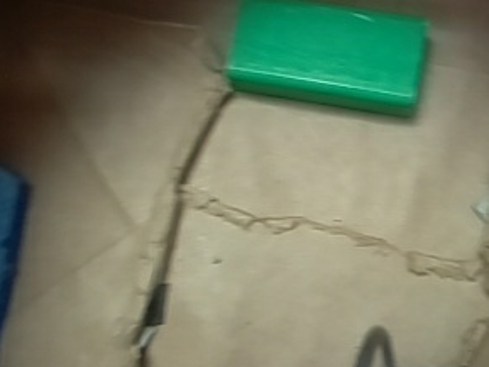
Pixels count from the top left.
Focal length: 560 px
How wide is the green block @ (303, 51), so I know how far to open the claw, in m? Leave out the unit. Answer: 0.031
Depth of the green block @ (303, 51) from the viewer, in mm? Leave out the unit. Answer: 175
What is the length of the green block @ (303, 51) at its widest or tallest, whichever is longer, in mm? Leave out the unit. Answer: 60
